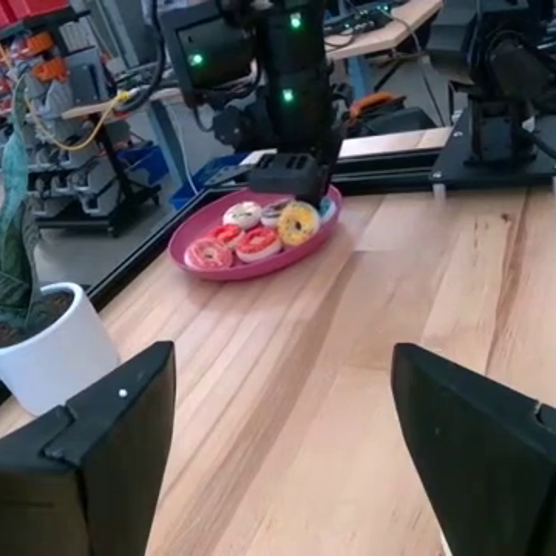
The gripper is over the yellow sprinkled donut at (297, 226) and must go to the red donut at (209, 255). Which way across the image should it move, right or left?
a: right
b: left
b
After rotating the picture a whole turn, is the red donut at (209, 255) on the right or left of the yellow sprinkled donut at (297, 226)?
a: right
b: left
b
